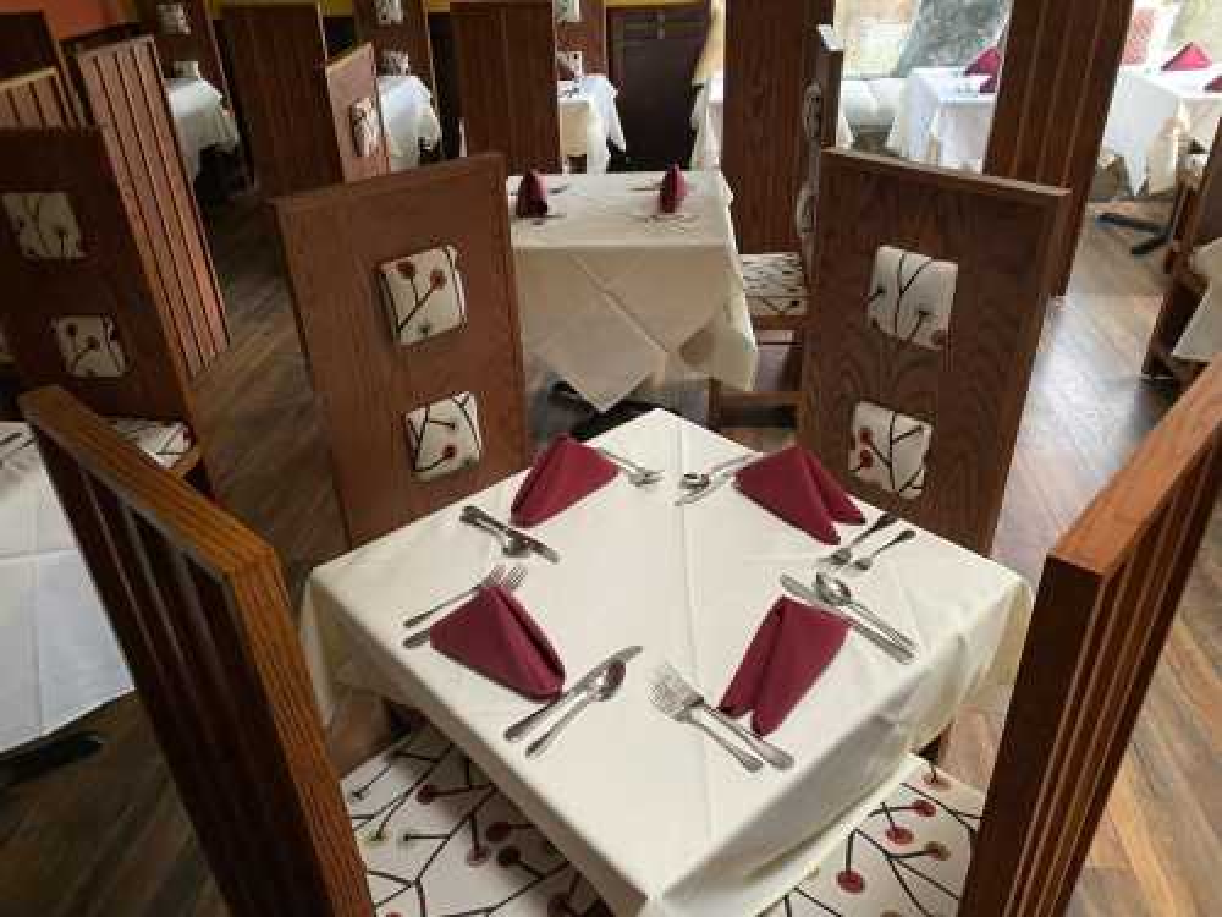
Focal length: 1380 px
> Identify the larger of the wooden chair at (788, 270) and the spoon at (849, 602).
wooden chair
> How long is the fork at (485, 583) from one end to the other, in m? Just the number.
0.20
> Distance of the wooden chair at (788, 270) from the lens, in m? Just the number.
3.77
